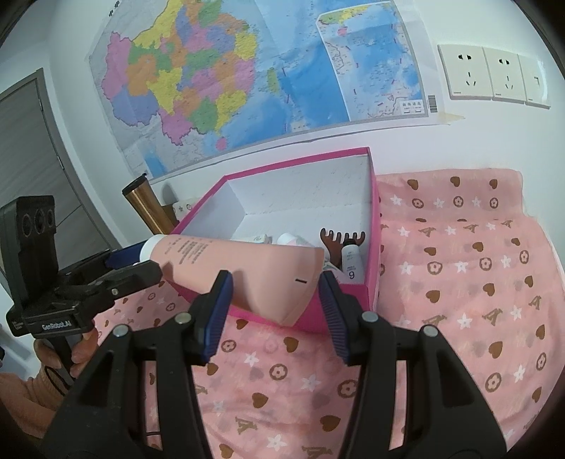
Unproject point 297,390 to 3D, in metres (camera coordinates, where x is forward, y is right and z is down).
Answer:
(0.170, 0.024, 0.170)

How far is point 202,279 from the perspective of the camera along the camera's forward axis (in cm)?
14.0

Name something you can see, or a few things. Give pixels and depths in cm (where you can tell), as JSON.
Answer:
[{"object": "small white bottle", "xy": [351, 264], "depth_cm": 24.5}, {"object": "pink cloth", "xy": [459, 282]}]

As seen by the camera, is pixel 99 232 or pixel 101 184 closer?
pixel 101 184

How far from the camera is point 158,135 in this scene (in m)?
0.513

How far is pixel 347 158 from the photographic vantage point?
0.319m

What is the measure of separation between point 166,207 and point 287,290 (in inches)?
25.65

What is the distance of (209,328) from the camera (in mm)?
73

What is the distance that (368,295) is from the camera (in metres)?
0.140

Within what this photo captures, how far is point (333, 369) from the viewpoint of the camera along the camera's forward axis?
0.177 meters

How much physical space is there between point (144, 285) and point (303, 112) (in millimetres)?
336

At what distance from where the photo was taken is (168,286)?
39.3cm

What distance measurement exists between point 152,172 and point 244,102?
1.475 ft

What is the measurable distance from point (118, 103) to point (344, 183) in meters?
0.724

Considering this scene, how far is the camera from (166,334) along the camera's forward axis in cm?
6.5

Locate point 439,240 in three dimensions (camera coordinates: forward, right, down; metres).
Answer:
(0.244, 0.236, 0.027)

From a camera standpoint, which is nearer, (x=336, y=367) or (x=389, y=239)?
(x=336, y=367)

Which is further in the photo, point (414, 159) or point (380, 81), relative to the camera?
point (414, 159)
